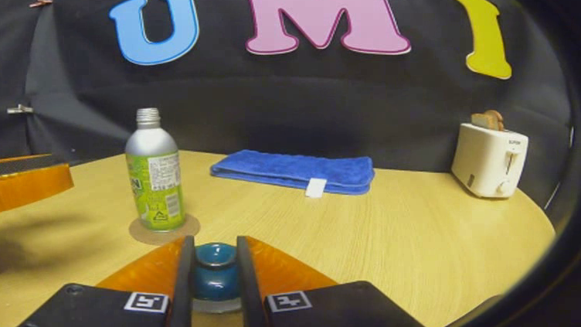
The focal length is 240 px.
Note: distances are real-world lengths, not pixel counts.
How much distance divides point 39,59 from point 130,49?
0.424 metres

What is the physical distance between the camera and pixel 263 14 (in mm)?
416

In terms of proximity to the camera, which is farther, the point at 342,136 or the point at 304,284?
the point at 342,136

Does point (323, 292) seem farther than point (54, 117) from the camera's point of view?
No

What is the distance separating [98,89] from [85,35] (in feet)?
0.843

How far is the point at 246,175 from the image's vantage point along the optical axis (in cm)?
50.3

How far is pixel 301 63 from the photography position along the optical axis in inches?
18.57

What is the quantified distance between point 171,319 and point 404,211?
376 mm

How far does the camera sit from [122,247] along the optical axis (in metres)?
0.216

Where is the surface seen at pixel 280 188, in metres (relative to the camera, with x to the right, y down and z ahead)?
(-0.018, 0.053, 0.448)

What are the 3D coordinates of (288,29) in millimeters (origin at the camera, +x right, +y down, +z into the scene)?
(24, -327, 432)

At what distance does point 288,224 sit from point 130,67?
2.145 ft

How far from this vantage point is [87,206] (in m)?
0.295

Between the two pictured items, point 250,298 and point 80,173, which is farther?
point 80,173

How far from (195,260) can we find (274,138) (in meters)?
0.499

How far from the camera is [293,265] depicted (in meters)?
0.110

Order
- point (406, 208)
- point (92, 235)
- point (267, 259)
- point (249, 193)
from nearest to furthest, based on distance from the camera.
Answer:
point (267, 259) → point (92, 235) → point (406, 208) → point (249, 193)

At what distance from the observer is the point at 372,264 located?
9.02 inches

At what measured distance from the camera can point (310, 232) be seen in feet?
0.991

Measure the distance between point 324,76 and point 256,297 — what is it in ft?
1.620

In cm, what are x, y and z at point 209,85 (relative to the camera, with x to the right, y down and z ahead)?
(-19.4, -22.8, 54.2)

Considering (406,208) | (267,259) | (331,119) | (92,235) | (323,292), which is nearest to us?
(323,292)

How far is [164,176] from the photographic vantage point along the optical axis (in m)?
0.244
